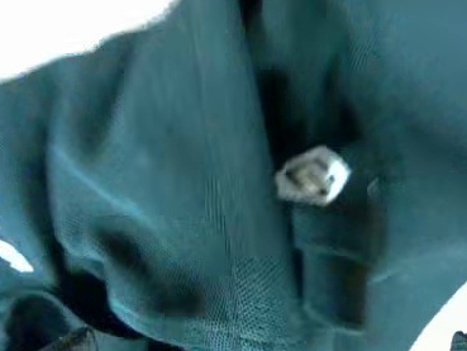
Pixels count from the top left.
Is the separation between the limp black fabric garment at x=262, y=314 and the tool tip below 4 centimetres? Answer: yes
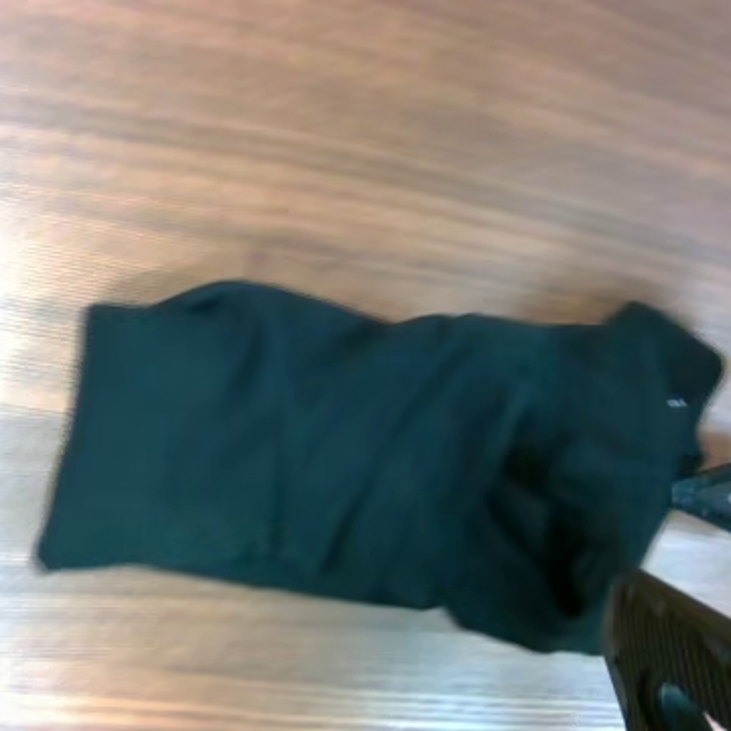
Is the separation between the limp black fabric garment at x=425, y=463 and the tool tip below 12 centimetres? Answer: no
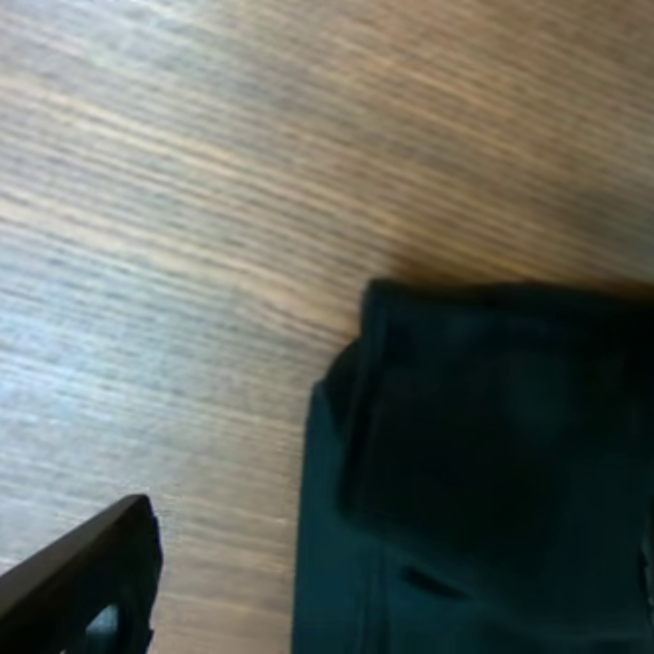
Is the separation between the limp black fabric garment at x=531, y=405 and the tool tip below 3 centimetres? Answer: no
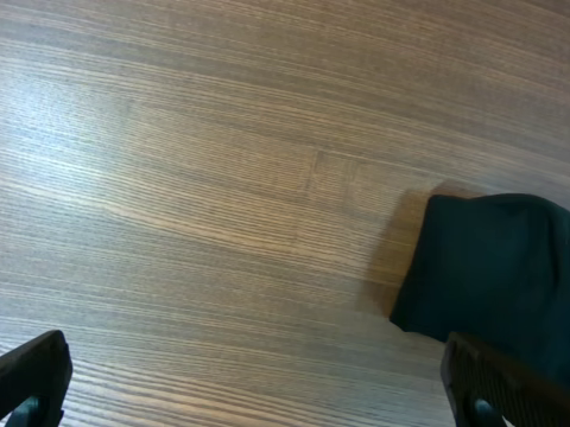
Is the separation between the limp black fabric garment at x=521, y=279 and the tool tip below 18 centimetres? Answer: no
